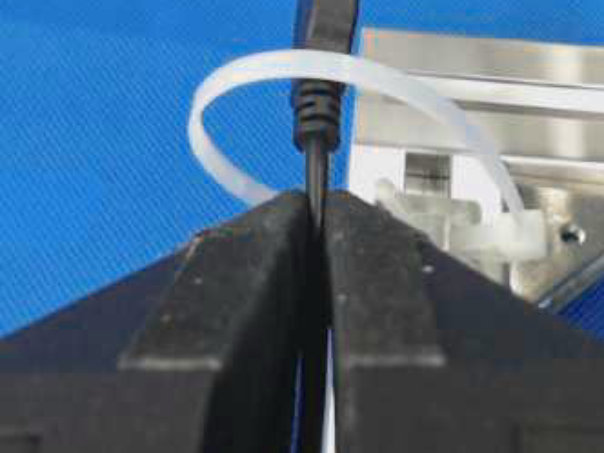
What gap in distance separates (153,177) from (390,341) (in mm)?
150

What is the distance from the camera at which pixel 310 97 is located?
0.169m

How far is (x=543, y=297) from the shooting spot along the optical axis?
0.653ft

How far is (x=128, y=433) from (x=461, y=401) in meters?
0.022

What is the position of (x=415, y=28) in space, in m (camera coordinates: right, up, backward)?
(0.024, 0.042, -0.249)

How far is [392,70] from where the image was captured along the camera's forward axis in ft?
0.569

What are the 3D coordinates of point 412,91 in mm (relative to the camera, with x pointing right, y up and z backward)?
(15, 19, -162)

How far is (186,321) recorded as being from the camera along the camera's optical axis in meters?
0.096

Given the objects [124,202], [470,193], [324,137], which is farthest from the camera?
[124,202]

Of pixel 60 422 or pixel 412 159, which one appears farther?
pixel 412 159

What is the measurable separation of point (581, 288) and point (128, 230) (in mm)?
86

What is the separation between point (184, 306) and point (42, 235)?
0.135m

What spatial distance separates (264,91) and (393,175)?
49mm

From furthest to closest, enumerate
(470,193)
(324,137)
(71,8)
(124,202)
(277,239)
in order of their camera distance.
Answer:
(71,8) → (124,202) → (470,193) → (324,137) → (277,239)

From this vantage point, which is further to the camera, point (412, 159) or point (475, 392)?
point (412, 159)

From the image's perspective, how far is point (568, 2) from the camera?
252 millimetres

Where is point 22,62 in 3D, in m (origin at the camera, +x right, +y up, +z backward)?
(-0.058, 0.034, -0.248)

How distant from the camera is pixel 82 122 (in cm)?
24.1

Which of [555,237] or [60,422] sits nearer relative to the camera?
[60,422]

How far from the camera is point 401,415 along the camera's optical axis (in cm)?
7.9

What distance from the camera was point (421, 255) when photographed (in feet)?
0.389

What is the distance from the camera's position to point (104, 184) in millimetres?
234

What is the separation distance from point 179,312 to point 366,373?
0.070 ft
